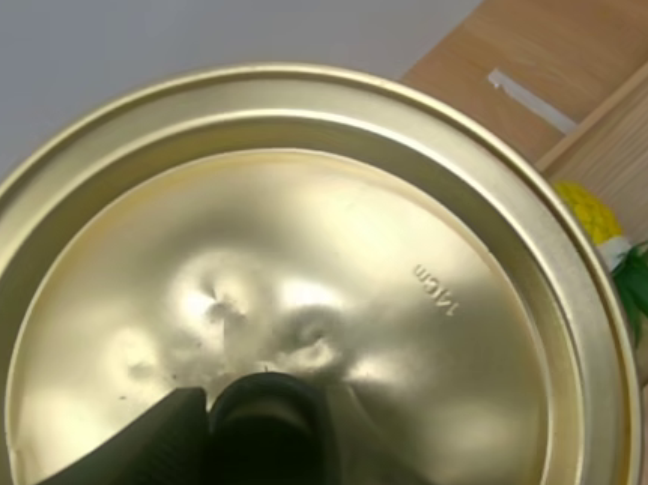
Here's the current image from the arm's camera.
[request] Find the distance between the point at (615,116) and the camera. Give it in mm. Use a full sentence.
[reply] Measured from the camera, the point at (615,116) is 424 millimetres away.
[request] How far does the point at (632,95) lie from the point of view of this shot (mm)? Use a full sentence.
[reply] The estimated depth of the point at (632,95) from the camera is 421 millimetres.
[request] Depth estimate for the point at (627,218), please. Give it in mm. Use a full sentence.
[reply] The camera is separated from the point at (627,218) by 396 millimetres.
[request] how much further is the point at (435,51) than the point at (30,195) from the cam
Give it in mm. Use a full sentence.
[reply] The depth of the point at (435,51) exceeds that of the point at (30,195) by 364 millimetres.
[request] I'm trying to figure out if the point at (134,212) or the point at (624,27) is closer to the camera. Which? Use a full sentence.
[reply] Between the point at (134,212) and the point at (624,27), the lens is nearest to the point at (134,212).
